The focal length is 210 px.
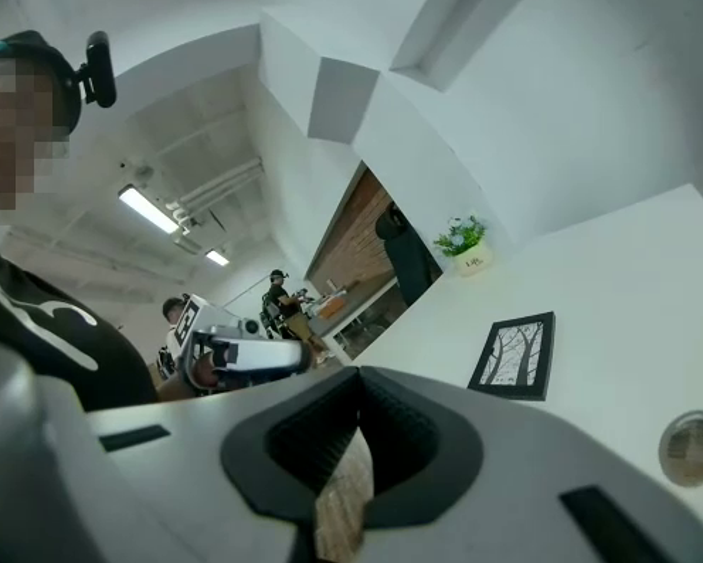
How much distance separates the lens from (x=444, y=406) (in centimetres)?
6.8

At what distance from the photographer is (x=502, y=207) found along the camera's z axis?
57.6 centimetres

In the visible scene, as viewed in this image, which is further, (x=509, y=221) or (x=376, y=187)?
(x=376, y=187)

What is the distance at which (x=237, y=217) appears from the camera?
12.773 ft

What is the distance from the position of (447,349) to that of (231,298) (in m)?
5.465

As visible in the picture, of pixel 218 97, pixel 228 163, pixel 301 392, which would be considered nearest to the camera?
pixel 301 392

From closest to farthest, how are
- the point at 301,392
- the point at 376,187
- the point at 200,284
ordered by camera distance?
the point at 301,392, the point at 376,187, the point at 200,284

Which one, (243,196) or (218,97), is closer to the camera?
(218,97)

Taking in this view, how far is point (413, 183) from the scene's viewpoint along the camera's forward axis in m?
0.770

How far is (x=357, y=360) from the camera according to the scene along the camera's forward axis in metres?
0.661

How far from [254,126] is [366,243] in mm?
1825

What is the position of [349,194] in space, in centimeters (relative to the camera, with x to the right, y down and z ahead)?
(-2.0, -62.4, 147.3)

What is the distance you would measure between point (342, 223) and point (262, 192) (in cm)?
227.0

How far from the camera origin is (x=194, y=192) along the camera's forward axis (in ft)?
7.239

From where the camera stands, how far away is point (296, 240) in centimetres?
340.7

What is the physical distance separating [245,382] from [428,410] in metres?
0.214

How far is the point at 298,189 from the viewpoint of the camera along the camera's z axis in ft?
6.606

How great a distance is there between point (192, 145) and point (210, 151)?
0.874ft

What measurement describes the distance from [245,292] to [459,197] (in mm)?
5235

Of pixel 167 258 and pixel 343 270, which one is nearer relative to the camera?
pixel 343 270

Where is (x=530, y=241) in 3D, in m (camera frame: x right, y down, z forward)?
(0.527, -0.111, 0.506)

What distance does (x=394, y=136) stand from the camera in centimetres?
68.2

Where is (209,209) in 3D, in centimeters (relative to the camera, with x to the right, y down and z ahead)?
(-221.1, -107.9, 288.9)
